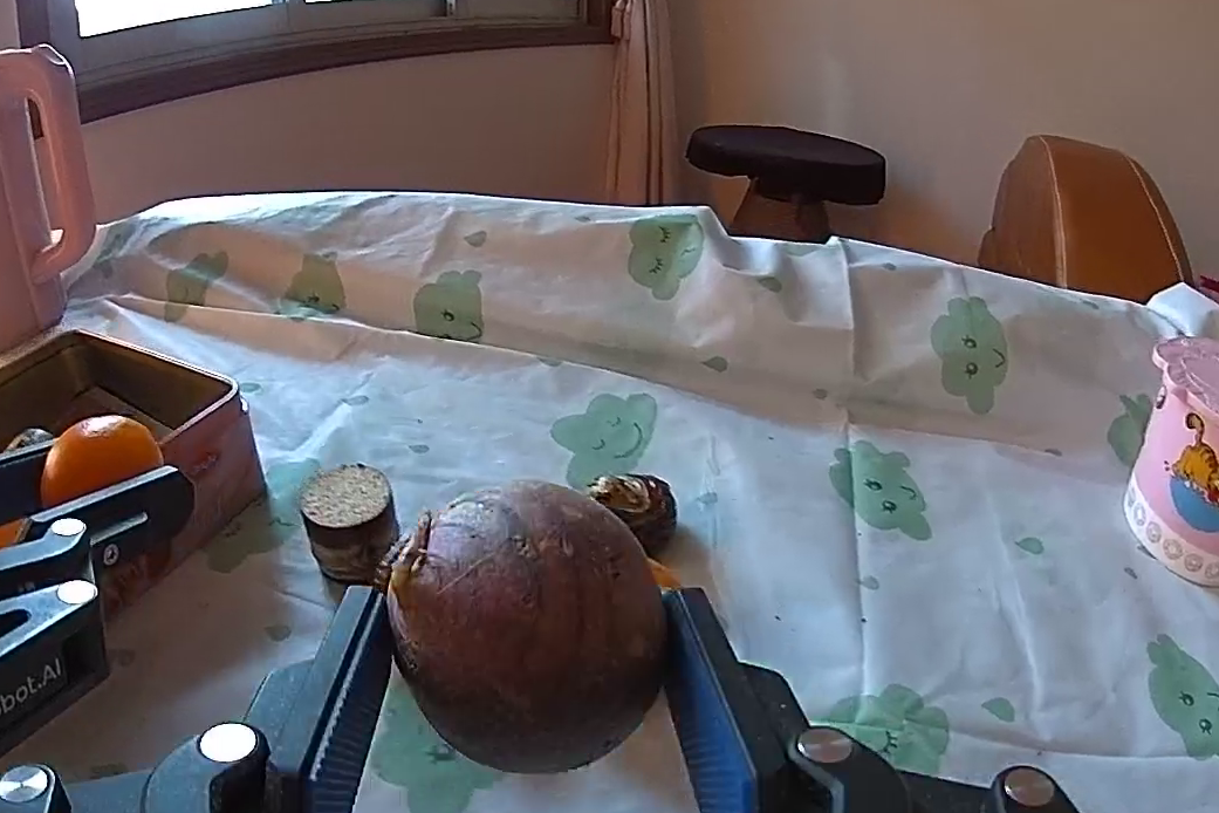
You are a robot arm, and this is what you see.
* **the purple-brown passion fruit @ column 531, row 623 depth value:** 9.7 cm
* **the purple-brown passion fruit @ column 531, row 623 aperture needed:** 4.1 cm
